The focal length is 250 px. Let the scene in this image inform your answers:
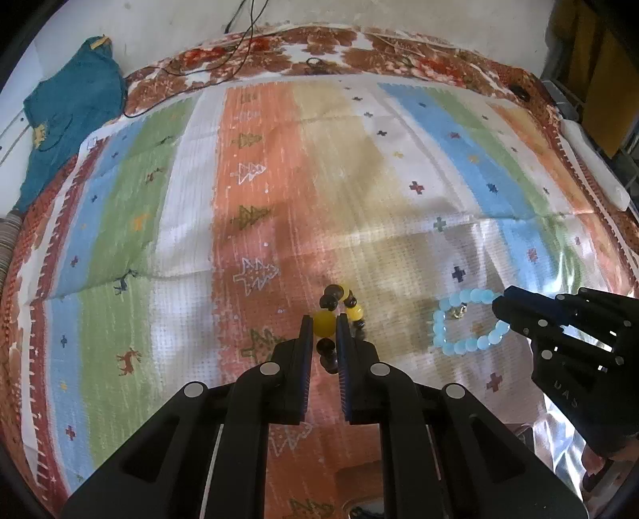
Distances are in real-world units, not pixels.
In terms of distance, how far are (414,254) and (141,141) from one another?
1.541ft

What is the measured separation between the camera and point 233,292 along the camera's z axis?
205 mm

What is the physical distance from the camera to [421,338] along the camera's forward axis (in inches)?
7.62

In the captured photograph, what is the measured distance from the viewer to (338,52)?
1.542ft

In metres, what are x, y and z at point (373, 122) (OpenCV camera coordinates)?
(0.076, -0.217, 0.330)

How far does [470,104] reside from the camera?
17.08 inches

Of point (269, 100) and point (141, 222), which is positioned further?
point (269, 100)

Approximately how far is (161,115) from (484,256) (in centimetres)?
58.2

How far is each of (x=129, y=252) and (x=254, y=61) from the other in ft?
1.795

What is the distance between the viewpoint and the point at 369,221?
0.241 m

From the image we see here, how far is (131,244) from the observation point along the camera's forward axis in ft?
0.707

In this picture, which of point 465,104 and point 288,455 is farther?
point 465,104

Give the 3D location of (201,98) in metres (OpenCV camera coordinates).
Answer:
(-0.240, -0.324, 0.357)

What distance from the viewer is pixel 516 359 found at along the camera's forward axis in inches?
6.88

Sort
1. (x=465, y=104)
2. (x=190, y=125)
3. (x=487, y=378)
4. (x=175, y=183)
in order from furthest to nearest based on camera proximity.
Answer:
(x=465, y=104) > (x=190, y=125) > (x=175, y=183) > (x=487, y=378)

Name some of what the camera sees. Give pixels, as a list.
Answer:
- teal garment (68,116)
- pale blue bracelet (465,321)
- black cable (217,68)

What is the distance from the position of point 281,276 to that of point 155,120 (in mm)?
429

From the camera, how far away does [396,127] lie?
32.8 cm
